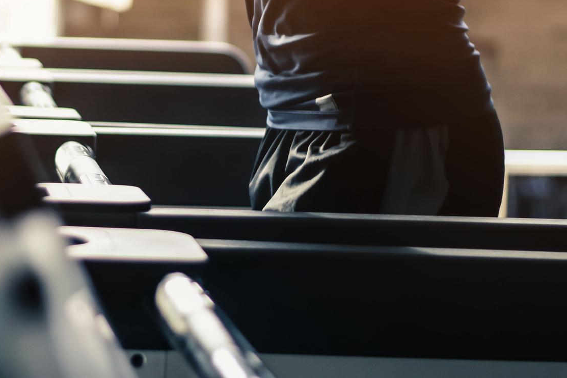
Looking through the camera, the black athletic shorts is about 1.36 meters away.
